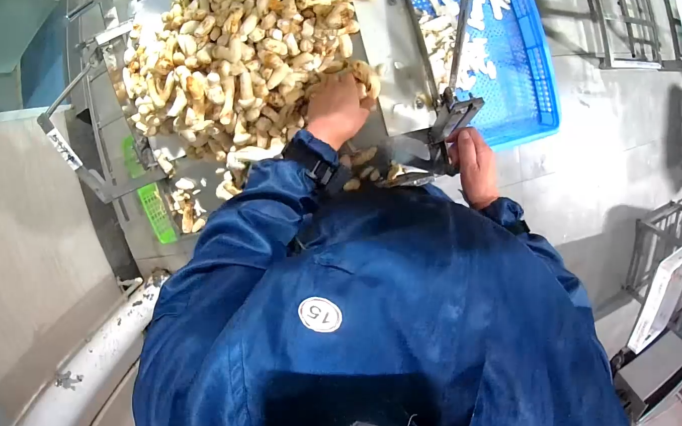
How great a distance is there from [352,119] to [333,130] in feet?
0.13

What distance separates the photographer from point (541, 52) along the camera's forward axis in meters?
0.61

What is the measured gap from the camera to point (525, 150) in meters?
1.27

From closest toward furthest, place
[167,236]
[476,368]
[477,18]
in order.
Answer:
[476,368] < [477,18] < [167,236]

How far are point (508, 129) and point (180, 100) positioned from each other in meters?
0.81

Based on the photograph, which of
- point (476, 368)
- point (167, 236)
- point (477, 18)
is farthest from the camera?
point (167, 236)

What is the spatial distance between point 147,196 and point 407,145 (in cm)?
72.9

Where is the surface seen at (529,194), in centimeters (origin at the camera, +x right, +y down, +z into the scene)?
(96.2, -7.4, 137.9)

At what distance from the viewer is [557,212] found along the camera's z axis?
4.532 feet

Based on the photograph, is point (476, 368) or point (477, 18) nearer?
point (476, 368)

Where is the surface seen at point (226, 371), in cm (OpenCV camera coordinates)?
(-6.9, 9.7, 16.0)

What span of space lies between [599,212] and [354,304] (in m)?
1.97

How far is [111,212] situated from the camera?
1.40 m

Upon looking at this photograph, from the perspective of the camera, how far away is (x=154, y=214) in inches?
30.96

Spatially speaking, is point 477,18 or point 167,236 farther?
point 167,236

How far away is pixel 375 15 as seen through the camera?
1.534 feet

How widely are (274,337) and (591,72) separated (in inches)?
71.84

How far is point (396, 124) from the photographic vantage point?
532 millimetres

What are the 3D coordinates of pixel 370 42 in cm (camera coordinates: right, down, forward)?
(5.0, -29.9, 48.5)

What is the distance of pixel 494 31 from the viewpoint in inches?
26.32

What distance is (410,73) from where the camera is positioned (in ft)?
1.65

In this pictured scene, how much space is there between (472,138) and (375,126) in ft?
0.61
